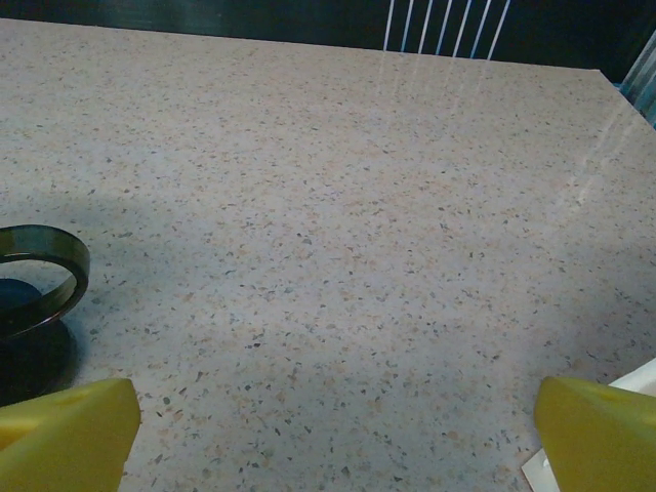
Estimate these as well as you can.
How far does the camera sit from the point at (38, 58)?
14 inches

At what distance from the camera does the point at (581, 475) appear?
3 inches

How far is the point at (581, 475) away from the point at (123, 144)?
12 inches

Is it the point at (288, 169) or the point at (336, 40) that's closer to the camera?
the point at (288, 169)

